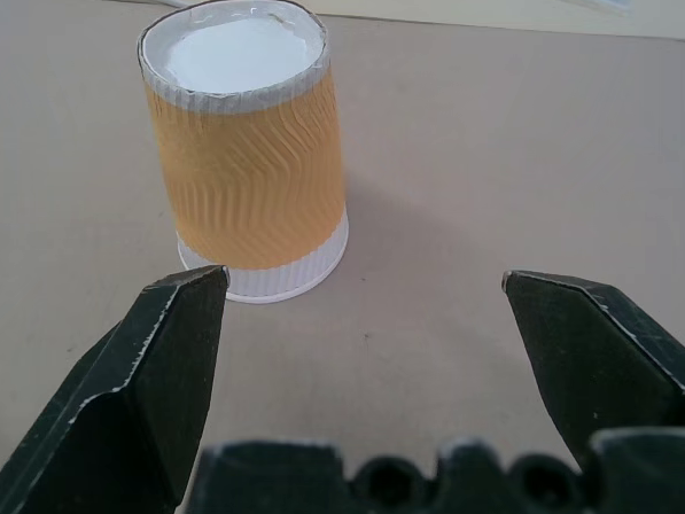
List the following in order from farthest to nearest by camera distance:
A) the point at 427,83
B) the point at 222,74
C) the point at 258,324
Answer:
the point at 427,83 → the point at 258,324 → the point at 222,74

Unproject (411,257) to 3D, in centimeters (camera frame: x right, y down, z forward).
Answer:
(2.9, 0.0, 19.5)

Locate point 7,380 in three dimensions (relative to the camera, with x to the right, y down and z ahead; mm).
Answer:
(-115, 43, 153)

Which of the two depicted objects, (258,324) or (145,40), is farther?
(258,324)

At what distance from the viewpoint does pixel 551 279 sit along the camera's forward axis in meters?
0.087

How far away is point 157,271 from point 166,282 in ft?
0.380

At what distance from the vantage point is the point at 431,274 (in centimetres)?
19.0

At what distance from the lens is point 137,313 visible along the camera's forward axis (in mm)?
68

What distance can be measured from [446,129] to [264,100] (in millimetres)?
154

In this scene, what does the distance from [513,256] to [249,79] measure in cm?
13.3

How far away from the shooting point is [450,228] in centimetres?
20.6

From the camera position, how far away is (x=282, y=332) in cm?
17.0

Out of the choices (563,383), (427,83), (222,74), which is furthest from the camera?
(427,83)

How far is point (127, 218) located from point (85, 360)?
154 mm

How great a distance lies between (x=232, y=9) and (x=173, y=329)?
0.121 metres

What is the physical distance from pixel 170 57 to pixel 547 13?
316mm

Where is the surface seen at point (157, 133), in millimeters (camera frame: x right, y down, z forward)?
(-58, -39, 142)

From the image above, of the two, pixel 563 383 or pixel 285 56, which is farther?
pixel 285 56

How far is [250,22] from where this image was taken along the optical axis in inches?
5.75

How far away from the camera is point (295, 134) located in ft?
0.442

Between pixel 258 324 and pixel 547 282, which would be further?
pixel 258 324

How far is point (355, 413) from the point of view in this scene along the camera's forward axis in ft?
0.502

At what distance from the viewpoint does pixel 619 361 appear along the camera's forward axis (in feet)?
0.222
